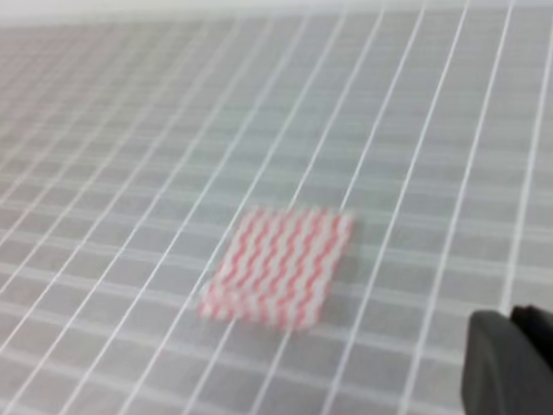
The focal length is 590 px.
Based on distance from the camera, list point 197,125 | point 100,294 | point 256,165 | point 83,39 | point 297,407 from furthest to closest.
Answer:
point 83,39 > point 197,125 > point 256,165 > point 100,294 > point 297,407

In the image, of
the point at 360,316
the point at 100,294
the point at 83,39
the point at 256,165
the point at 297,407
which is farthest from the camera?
the point at 83,39

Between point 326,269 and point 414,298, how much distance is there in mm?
73

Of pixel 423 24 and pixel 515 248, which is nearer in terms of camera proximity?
pixel 515 248

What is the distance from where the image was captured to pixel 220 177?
0.57 metres

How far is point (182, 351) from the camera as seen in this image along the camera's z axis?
1.449ft

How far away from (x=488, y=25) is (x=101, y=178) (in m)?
0.43

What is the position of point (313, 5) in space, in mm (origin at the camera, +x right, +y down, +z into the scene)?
(45, -249, 751)

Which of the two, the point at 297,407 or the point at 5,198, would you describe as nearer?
the point at 297,407

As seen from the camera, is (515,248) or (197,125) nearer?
(515,248)

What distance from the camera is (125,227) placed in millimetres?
557

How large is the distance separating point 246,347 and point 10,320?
0.712ft

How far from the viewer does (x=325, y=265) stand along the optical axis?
468 millimetres

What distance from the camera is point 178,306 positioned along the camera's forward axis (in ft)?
1.56

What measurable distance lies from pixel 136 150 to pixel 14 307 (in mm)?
206

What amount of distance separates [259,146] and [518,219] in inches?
9.95

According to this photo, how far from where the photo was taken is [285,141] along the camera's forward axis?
0.59 meters

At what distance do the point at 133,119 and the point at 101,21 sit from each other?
0.904 ft

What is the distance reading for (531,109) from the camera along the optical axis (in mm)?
537

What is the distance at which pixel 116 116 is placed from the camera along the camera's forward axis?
2.275 ft

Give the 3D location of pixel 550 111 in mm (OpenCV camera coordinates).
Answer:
(239, -84, 530)

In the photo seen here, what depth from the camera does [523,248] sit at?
0.44 metres

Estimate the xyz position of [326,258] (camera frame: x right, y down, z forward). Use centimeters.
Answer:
(3.9, 4.1, 47.2)
